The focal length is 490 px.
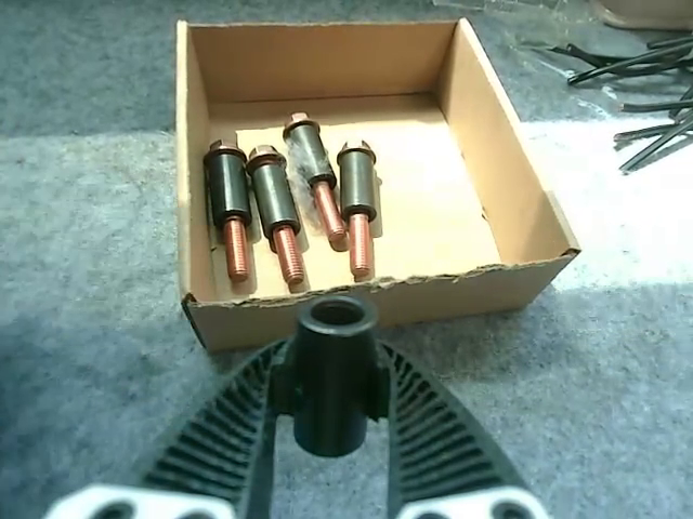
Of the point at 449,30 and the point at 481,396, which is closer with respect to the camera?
the point at 481,396

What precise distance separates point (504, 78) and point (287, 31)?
0.505ft

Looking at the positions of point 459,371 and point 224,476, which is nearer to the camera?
point 224,476

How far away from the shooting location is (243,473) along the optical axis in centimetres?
8.0

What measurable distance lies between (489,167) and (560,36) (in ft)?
0.586

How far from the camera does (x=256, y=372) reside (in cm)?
10.6

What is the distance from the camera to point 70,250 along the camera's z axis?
22.4 cm

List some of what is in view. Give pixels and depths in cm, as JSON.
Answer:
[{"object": "cardboard box", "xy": [493, 184], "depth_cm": 25.0}, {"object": "black sleeve", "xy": [336, 406], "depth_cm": 10.8}]

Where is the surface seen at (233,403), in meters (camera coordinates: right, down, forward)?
(-0.024, 0.028, 0.095)

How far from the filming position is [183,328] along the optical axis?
211 mm

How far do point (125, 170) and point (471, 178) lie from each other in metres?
0.184

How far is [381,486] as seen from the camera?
0.189 m

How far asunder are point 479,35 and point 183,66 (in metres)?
0.223

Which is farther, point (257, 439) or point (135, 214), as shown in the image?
point (135, 214)

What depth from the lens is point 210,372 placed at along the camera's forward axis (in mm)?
203

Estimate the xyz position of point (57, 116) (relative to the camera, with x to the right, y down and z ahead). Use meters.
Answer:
(-0.163, -0.078, 0.265)

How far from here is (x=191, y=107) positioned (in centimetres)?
22.1

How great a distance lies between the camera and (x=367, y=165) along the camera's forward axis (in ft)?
0.815
